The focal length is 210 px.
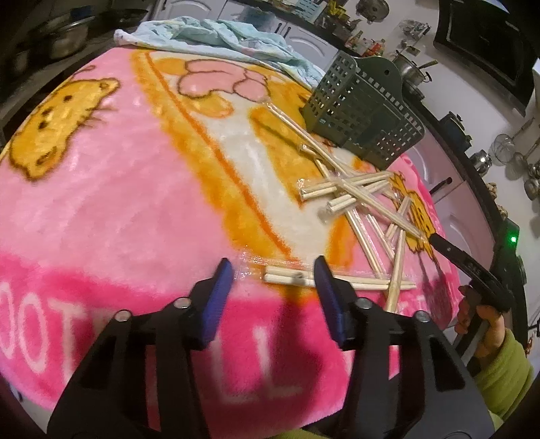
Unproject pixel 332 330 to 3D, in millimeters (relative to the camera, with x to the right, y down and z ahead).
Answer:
(27, 49, 76)

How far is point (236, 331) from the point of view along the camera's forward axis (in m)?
0.103

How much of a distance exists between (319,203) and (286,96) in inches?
8.61

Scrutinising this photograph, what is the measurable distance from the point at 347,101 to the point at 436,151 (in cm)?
55.3

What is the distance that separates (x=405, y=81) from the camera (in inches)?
28.55

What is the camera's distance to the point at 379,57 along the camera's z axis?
21.7cm

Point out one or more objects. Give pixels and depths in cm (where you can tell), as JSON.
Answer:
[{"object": "light blue cloth", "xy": [216, 37]}, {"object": "pink bear-print blanket", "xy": [117, 202], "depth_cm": 10.6}, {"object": "dark green perforated utensil holder", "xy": [364, 108], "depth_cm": 23.2}]

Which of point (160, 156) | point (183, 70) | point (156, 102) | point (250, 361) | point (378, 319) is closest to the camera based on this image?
point (378, 319)

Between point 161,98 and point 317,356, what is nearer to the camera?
point 317,356

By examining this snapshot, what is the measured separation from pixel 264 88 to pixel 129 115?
0.217m

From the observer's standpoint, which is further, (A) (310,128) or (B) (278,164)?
(A) (310,128)

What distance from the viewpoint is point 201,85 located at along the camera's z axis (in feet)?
0.711

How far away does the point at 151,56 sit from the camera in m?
0.211

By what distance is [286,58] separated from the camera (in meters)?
0.371

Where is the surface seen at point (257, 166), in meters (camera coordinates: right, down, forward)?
(-0.011, -0.042, 0.180)

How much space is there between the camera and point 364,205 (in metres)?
0.228

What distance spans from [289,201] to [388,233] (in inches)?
5.57

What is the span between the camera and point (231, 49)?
32.3 cm
